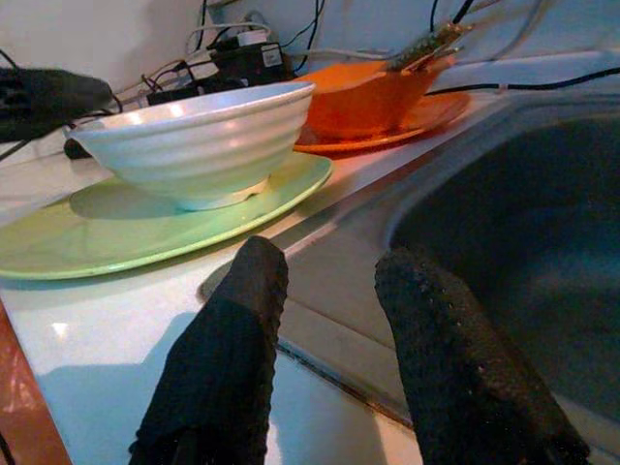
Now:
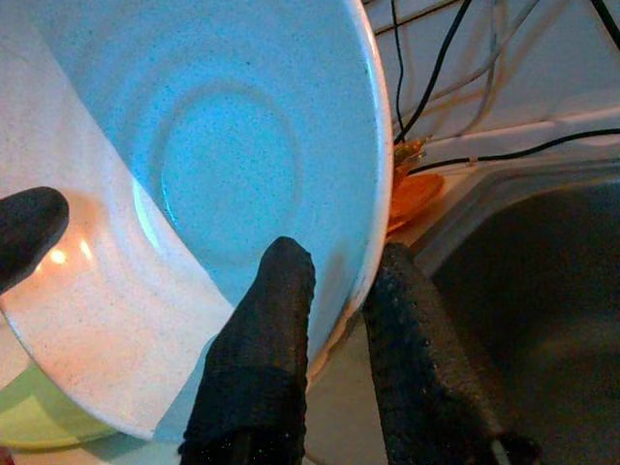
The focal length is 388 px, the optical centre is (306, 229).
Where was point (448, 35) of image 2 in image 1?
out of view
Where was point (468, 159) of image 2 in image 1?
[497, 85]
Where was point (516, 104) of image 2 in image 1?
[564, 27]
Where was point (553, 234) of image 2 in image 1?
[573, 169]
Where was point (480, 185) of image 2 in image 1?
[505, 110]
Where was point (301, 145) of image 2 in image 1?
out of view
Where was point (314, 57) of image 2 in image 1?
out of view
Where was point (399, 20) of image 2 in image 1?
out of view
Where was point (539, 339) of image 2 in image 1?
[533, 274]
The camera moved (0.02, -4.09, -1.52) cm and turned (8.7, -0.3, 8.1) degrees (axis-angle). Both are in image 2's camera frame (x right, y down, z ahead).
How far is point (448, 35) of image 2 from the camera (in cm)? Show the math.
Same point in image 1: out of view, so can't triangulate
Depth by eye ~ 44.1 cm
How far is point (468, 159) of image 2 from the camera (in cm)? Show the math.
Same point in image 1: (497, 85)
Lens distortion: small
Without the rotation = (497, 85) rotated by (-8.7, 0.3, -8.1) degrees = (473, 124)
Disparity in y = 124 - 159 = -35 px
Pixels from centre = 124 - 229 = -105 px
Depth = (focal length * move down - pixels from centre * move ahead) / disparity = (388 * (-4.09) - (-105) * (-1.52)) / (-35) = (-1586.92 - 159.6) / (-35) = -1746.52 / (-35) = 49.9 cm
